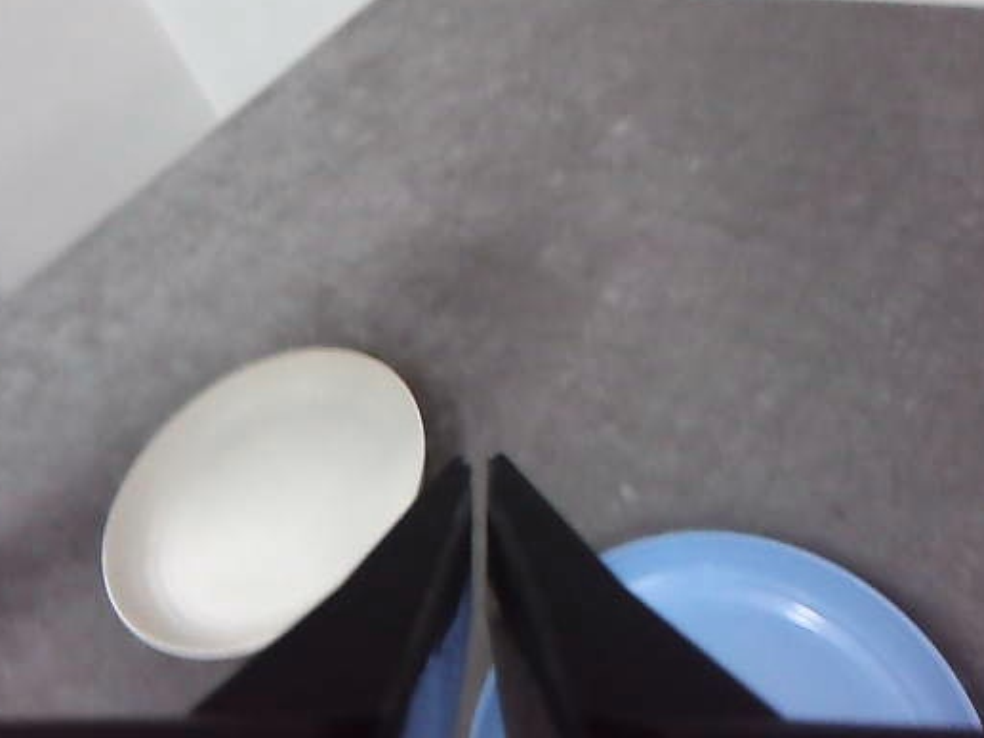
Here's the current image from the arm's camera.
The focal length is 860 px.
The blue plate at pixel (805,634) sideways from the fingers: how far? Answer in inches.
Right 5.6 in.

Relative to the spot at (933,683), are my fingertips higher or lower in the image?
Higher.

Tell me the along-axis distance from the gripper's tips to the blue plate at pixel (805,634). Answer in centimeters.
18.9 cm.

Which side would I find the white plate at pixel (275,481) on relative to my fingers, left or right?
Left.

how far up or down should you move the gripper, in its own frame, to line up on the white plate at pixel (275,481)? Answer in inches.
Down 9.2 in.

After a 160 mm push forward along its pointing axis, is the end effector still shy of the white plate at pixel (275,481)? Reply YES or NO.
YES.

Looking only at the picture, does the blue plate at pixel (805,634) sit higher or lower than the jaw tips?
Lower.

